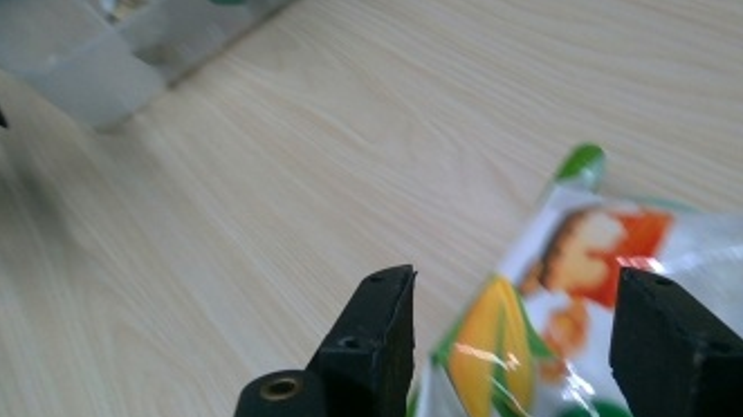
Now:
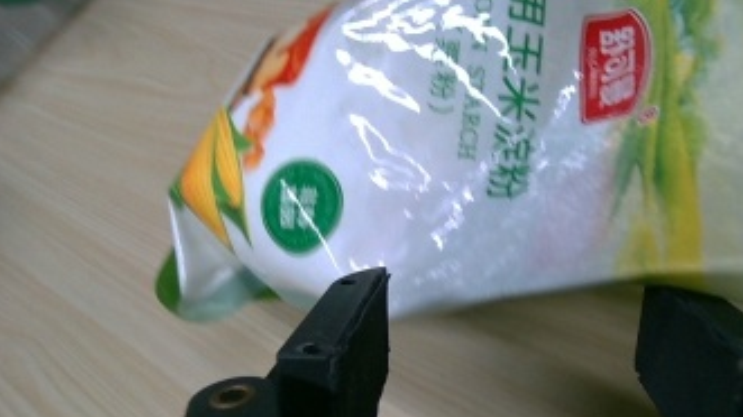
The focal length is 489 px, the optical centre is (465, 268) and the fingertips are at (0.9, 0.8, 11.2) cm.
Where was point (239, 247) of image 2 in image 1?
out of view
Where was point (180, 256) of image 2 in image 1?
[421, 413]
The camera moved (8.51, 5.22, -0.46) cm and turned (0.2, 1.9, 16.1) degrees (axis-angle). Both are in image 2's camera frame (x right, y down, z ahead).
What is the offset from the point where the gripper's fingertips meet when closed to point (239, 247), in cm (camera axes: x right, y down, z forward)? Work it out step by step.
Match in image 1: out of view, so can't triangulate
Estimated depth: about 14.2 cm
Right of the camera = (x - centre x) * depth / focal length = (239 - 465) * 14.2 / 489 = -6.6 cm
Down from the camera = (y - centre y) * depth / focal length = (247 - 268) * 14.2 / 489 = -0.6 cm
Offset = (right, down, depth) - fingertips = (-6.6, -0.6, 14.2) - (0.9, 0.8, 11.2) = (-7.5, -1.4, 3.0) cm
Between the fingers? no
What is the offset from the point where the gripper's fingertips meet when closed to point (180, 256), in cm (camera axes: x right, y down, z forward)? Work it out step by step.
Match in image 1: (421, 413)
Lens distortion: small
Corrected for the turn = (421, 413) rotated by (-0.2, -1.9, -16.1) degrees = (447, 424)
Shift in x = 447 - 180 = 267 px
Pixels from centre = 447 - 465 = -18 px
Depth = (focal length * move right - pixels from centre * move ahead) / shift = (489 * 8.51 - (-18) * (-0.46)) / 267 = (4161.39 - 8.28) / 267 = 4153.11 / 267 = 15.6 cm
Right of the camera = (x - centre x) * depth / focal length = (180 - 465) * 15.6 / 489 = -9.1 cm
Down from the camera = (y - centre y) * depth / focal length = (256 - 268) * 15.6 / 489 = -0.4 cm
Offset = (right, down, depth) - fingertips = (-9.1, -0.4, 15.6) - (0.9, 0.8, 11.2) = (-10.0, -1.2, 4.4) cm
Between the fingers? no
